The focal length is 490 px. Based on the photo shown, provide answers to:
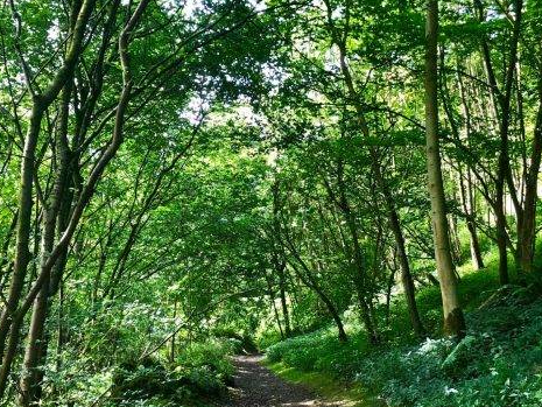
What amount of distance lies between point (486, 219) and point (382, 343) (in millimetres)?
15187

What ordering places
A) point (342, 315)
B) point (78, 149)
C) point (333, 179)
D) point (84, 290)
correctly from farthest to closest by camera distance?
1. point (342, 315)
2. point (333, 179)
3. point (84, 290)
4. point (78, 149)

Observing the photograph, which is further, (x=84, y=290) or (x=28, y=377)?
(x=84, y=290)

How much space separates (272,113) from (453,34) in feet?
14.5

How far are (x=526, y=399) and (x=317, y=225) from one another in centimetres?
1587

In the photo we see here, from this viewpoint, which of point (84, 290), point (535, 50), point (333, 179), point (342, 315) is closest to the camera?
point (84, 290)

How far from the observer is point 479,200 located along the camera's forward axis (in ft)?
80.5

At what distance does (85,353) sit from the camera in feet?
20.2

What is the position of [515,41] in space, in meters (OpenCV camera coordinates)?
(4.31, -2.83, 9.59)

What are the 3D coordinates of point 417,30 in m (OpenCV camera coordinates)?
(2.47, -2.90, 9.08)

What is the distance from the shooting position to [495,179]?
10935 mm

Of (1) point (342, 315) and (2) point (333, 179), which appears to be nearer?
(2) point (333, 179)

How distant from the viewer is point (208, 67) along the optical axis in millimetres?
7210

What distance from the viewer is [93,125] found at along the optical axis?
804cm

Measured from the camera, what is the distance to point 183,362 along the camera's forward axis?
613 inches

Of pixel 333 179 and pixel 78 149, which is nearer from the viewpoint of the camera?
pixel 78 149

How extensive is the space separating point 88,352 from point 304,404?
704cm

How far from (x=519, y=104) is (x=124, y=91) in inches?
359

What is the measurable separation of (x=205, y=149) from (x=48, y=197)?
5.98 metres

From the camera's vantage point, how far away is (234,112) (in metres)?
11.3

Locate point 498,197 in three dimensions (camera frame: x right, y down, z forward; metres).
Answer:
(4.44, -0.07, 10.23)

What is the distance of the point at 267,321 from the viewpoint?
1209 inches

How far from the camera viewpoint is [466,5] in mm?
10621
